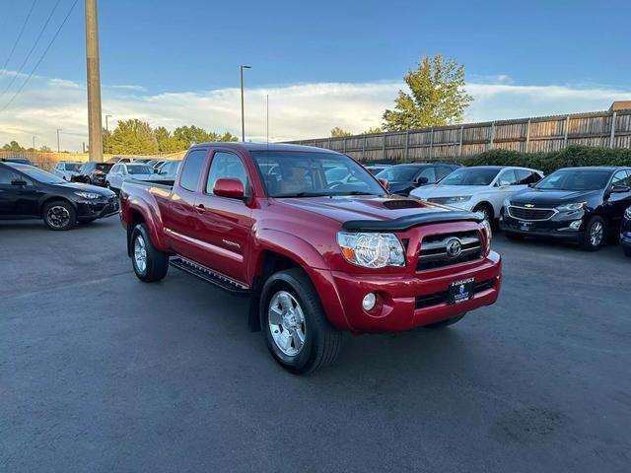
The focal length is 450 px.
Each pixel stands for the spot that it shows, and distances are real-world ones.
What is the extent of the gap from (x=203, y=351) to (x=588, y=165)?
16128mm

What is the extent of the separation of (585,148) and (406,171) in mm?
7261

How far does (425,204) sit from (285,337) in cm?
174

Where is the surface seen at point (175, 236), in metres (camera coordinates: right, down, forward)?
(-1.69, -0.01, 5.49)

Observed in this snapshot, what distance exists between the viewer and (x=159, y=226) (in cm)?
585

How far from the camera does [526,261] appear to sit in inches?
319

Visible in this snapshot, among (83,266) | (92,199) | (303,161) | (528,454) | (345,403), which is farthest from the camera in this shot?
(92,199)

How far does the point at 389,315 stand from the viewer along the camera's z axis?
319 cm

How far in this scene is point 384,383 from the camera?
3.56m

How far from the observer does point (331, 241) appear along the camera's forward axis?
329cm

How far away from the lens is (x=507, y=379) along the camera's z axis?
3.64m

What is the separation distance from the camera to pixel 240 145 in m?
4.70

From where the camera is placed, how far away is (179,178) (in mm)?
5531

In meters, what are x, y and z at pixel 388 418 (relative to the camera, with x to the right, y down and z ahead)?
(0.50, 1.24, 3.08)

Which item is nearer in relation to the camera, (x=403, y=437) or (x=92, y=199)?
(x=403, y=437)

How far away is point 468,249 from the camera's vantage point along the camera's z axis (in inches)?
146

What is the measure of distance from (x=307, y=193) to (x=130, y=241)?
3618 mm

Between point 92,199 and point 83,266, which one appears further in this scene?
point 92,199

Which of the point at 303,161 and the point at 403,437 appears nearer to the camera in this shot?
the point at 403,437

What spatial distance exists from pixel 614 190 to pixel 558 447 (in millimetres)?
8255

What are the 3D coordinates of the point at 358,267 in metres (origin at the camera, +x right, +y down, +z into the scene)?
(0.30, 0.22, 3.22)

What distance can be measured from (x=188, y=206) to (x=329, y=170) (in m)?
1.66

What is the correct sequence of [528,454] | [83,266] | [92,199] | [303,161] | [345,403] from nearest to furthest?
[528,454] → [345,403] → [303,161] → [83,266] → [92,199]
